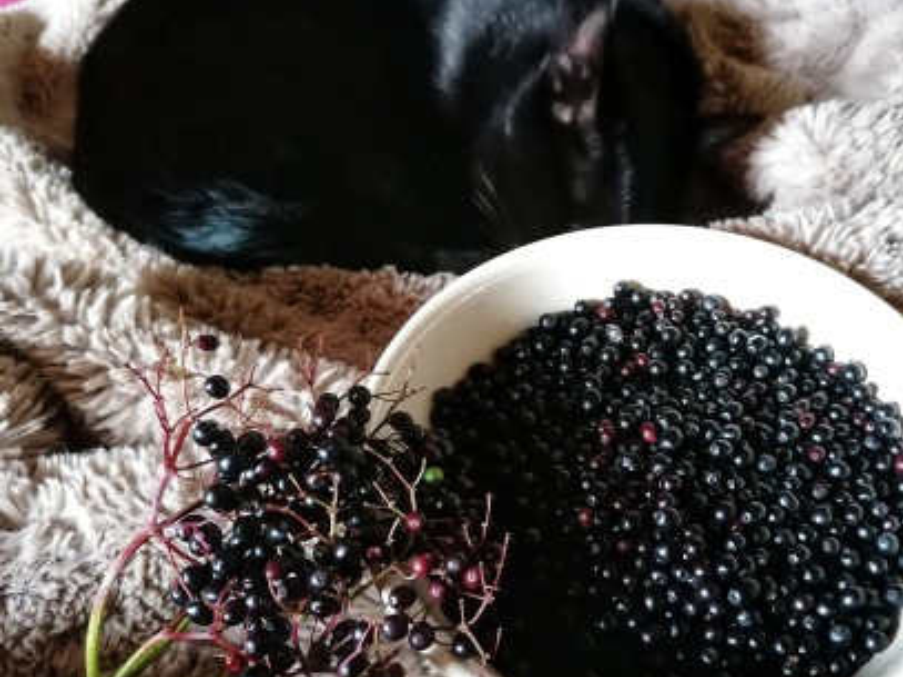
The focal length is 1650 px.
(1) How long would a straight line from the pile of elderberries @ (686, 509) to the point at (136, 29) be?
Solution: The 3D distance between the pile of elderberries @ (686, 509) and the point at (136, 29) comes to 23.8cm.
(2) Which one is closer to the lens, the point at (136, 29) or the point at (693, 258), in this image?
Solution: For the point at (136, 29) versus the point at (693, 258), closer to the camera is the point at (693, 258).
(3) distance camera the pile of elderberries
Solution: As far as I can tell, the pile of elderberries is 40.5cm from the camera.
